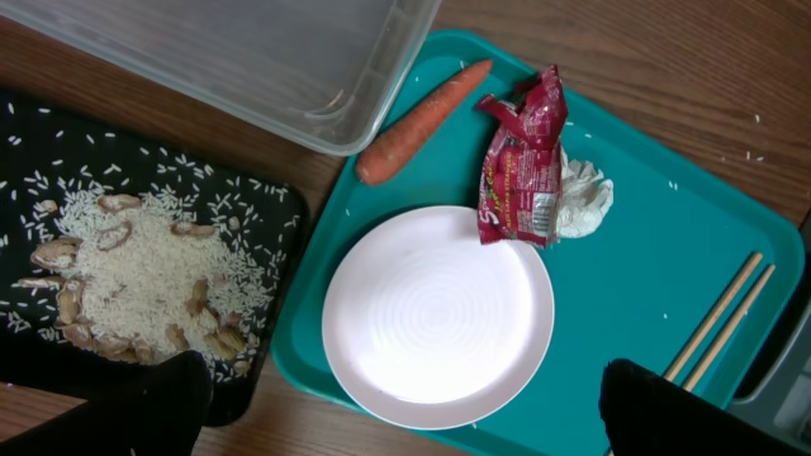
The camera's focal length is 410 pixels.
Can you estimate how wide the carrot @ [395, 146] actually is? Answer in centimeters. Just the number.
2.3
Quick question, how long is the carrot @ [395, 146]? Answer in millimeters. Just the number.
123
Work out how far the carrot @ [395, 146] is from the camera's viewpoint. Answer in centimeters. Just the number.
29.2
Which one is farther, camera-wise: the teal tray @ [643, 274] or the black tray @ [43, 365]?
teal tray
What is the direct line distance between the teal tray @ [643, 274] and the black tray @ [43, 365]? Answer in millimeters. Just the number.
490
